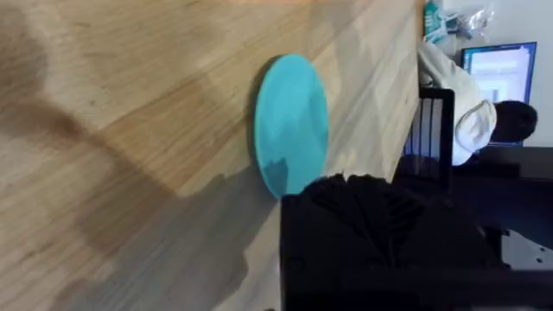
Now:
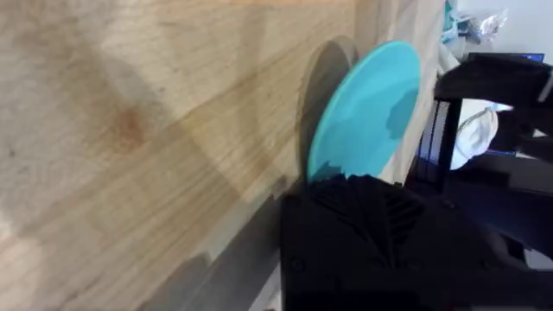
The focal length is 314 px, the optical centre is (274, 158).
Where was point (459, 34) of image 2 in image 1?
[449, 33]
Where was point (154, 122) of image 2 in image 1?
[87, 126]
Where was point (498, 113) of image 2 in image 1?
[497, 105]
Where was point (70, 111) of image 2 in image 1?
[15, 120]
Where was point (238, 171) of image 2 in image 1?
[177, 165]
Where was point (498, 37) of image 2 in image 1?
[488, 31]
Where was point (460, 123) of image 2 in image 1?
[457, 119]
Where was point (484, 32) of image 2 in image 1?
[473, 27]
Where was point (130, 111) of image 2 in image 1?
[65, 119]
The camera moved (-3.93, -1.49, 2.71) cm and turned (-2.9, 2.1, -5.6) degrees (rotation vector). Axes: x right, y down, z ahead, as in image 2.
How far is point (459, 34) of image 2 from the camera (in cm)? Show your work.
Same point in image 1: (449, 33)
Lens distortion: small
Without the rotation = (449, 33) rotated by (2.9, -2.1, 5.6) degrees = (450, 34)
Shift in x = 450 - 459 = -9 px, too small to triangulate
Estimated depth ≈ 186.6 cm
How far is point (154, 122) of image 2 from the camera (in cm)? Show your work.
Same point in image 1: (87, 126)
Lens distortion: small
Without the rotation = (87, 126) rotated by (2.9, -2.1, 5.6) degrees = (74, 90)
Shift in x = 74 - 154 = -80 px
Pixels from centre = 74 - 274 = -200 px
Depth = (focal length · move right - pixels from centre · move ahead) / shift = (314 · (-3.93) - (-200) · 2.71) / (-80) = (-1234.02 - (-542)) / (-80) = -692.02 / (-80) = 8.7 cm
